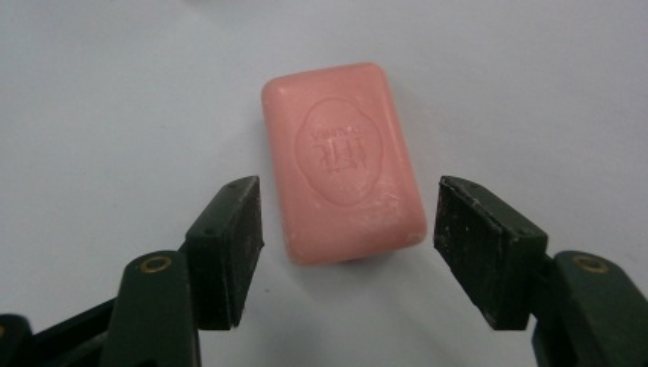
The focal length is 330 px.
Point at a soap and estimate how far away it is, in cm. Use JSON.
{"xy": [349, 196], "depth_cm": 11.8}
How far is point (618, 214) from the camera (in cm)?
13.8
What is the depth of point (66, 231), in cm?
14.7
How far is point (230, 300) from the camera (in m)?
0.07
